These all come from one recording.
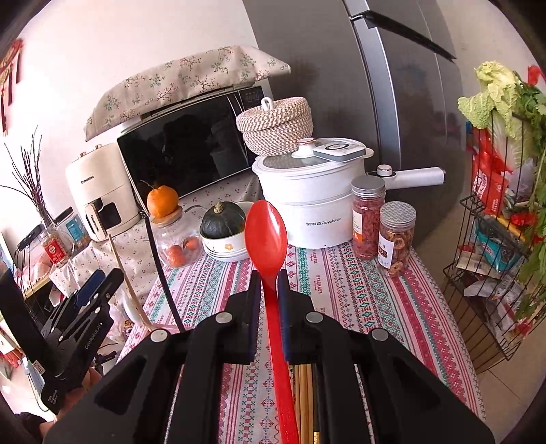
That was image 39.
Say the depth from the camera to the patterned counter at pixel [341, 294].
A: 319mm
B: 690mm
A

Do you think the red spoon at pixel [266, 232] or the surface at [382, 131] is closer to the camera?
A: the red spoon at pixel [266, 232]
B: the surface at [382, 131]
A

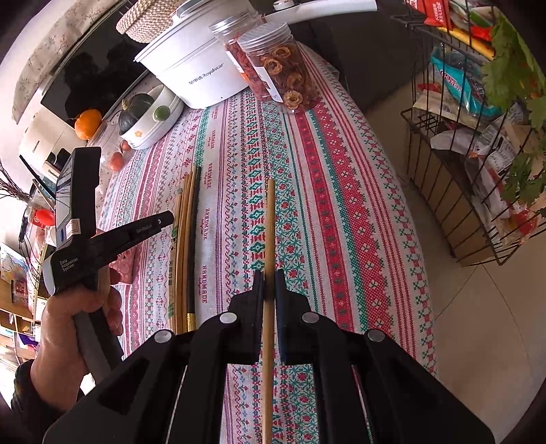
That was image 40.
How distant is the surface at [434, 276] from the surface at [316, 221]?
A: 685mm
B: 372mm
B

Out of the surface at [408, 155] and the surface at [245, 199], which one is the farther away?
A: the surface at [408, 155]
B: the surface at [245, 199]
A

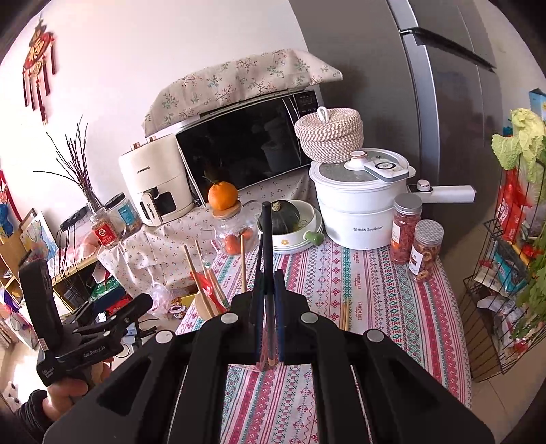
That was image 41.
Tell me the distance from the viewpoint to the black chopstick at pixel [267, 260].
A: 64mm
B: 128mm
B

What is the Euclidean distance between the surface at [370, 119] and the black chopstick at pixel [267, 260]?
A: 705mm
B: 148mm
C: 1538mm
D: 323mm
A

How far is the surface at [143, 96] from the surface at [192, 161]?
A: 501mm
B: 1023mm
A

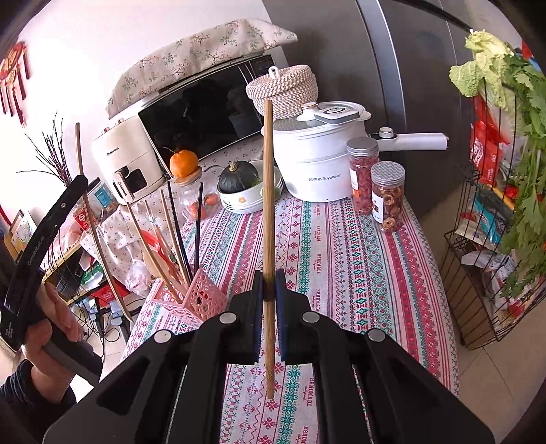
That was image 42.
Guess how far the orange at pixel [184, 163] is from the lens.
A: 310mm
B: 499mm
B

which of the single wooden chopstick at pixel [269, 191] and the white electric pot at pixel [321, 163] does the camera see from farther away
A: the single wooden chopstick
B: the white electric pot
B

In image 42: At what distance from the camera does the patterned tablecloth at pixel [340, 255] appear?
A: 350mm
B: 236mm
A

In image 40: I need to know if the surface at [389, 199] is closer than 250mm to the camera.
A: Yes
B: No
A

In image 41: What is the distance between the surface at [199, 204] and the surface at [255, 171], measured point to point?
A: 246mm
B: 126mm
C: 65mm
A

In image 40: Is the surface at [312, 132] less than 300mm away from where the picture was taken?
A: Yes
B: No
A

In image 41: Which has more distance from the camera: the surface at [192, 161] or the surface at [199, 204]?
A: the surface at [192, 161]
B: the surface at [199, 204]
B

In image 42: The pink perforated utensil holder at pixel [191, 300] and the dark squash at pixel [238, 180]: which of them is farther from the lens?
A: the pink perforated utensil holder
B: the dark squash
B

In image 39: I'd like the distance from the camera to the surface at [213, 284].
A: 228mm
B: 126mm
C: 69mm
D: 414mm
D

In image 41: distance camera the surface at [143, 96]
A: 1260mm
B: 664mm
B

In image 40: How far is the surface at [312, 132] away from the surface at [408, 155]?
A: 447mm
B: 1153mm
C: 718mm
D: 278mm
D

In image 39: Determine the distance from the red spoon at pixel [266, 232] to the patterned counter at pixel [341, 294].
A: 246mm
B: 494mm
A

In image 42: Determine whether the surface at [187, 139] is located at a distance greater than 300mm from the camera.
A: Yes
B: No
A

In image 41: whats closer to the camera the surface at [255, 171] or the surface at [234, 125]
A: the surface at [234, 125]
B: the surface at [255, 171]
A

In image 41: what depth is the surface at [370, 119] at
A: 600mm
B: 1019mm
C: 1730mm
A

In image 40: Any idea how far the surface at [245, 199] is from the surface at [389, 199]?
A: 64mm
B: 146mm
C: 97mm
B

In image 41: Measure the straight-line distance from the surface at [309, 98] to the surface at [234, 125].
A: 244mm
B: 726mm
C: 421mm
A

